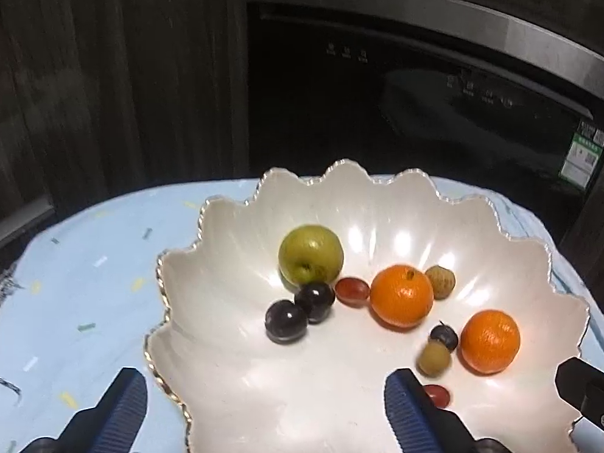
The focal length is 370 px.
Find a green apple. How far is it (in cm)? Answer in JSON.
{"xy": [312, 254], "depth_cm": 25.5}
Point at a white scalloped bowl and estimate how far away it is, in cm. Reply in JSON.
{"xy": [288, 428], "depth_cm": 20.6}
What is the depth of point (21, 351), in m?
0.238
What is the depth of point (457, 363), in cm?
23.3
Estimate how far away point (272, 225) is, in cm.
28.4
